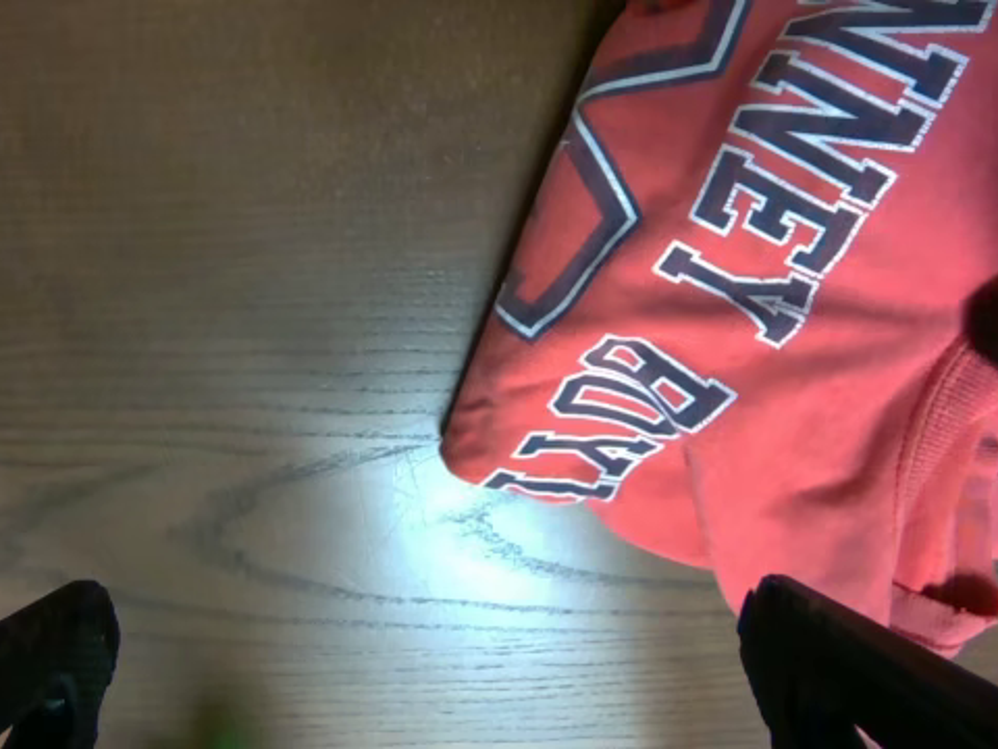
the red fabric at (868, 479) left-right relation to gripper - Right
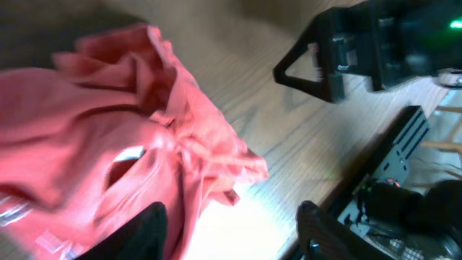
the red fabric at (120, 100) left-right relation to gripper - Left
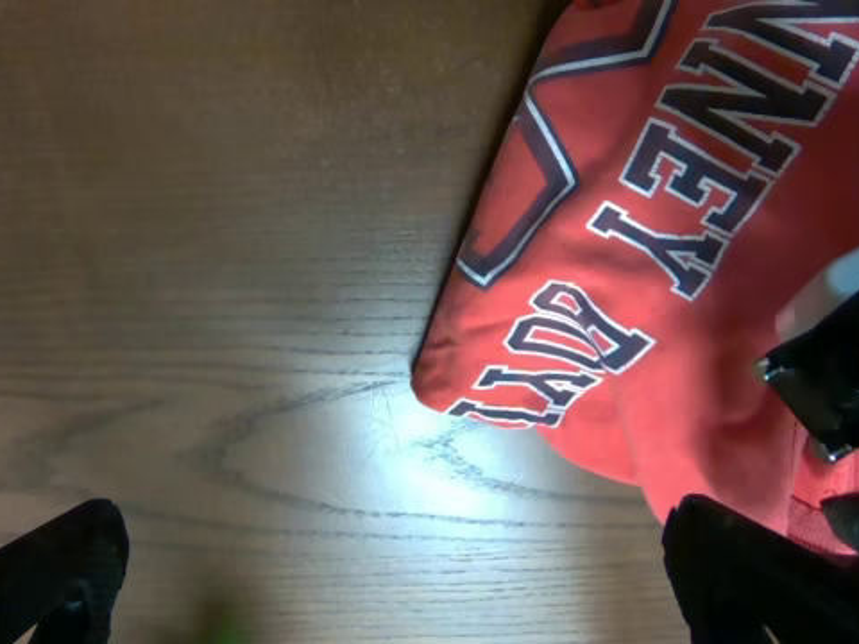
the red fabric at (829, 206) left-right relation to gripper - Right
